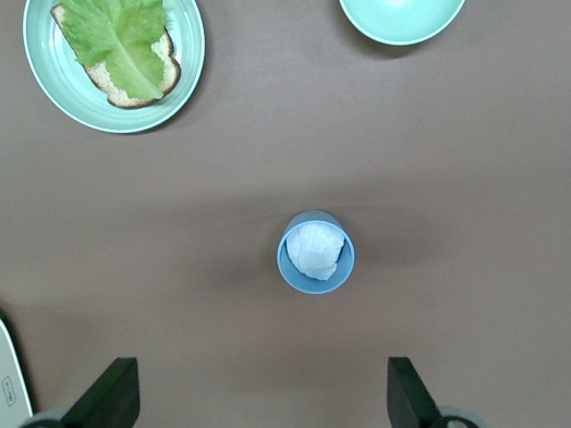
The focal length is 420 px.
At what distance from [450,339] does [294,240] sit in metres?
0.27

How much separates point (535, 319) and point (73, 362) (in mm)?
623

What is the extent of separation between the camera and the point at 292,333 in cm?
56.2

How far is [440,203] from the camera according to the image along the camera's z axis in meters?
0.52

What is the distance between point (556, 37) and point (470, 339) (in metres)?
0.38

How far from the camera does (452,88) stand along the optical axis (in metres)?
0.48

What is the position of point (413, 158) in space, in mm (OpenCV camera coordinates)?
(154, -67, 504)

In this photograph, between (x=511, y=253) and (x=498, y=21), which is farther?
(x=511, y=253)

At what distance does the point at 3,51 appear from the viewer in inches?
19.14

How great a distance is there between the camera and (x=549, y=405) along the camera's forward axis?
1.903ft

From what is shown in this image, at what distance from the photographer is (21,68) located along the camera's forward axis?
1.608 ft

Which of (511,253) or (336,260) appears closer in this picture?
(336,260)

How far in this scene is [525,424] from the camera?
0.59 m

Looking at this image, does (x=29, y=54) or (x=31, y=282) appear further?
(x=31, y=282)

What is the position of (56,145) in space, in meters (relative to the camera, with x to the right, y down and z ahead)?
(-0.277, -0.083, 0.510)

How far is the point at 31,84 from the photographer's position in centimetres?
49.4

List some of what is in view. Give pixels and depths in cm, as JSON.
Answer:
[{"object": "crumpled white wad", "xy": [314, 251], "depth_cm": 46.2}]

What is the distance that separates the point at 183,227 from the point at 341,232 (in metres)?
0.21
